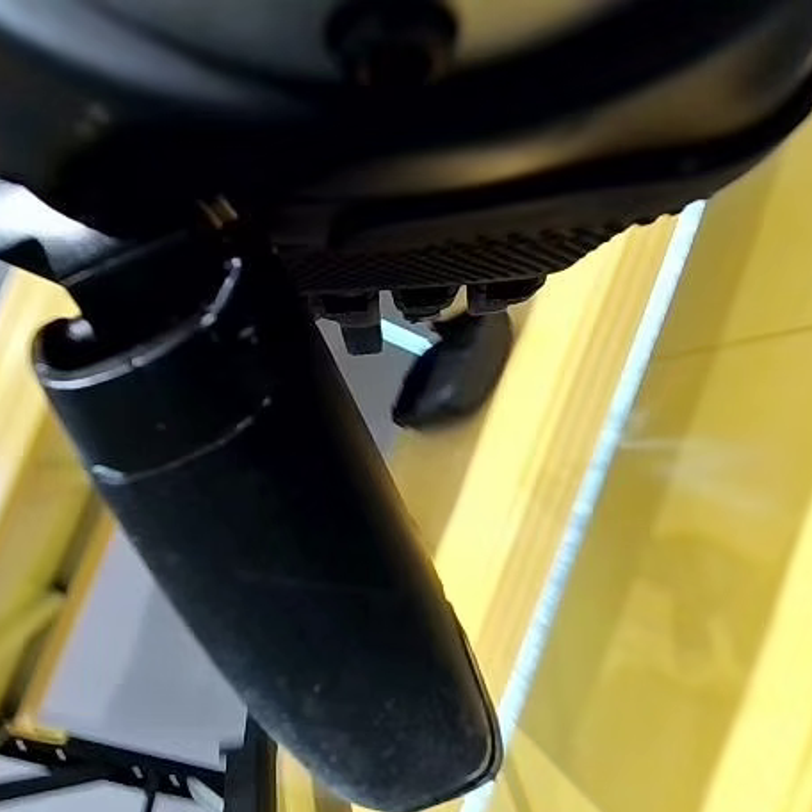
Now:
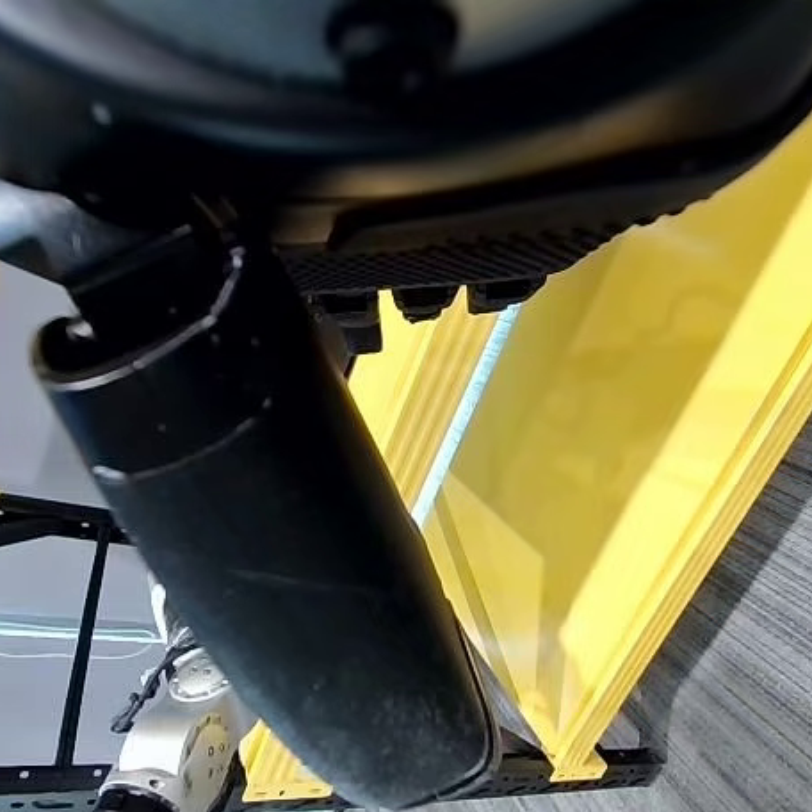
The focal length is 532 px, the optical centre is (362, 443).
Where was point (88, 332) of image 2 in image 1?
on the gripper
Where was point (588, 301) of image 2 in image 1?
[634, 551]
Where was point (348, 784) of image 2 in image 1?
on the gripper
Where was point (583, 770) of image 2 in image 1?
out of view
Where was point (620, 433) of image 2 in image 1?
[691, 690]
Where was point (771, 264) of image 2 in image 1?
[801, 527]
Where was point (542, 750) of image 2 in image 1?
out of view
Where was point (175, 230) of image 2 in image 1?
on the gripper
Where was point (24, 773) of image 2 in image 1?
out of view
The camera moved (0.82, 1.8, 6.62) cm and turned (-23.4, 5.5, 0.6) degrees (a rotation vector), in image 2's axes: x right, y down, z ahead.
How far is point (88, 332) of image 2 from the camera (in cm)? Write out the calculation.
In image 1: it moves with the camera, so can't triangulate
Estimated depth: about 5.9 cm
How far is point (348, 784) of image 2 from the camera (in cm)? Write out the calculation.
In image 1: it moves with the camera, so can't triangulate
Estimated depth: about 9.4 cm
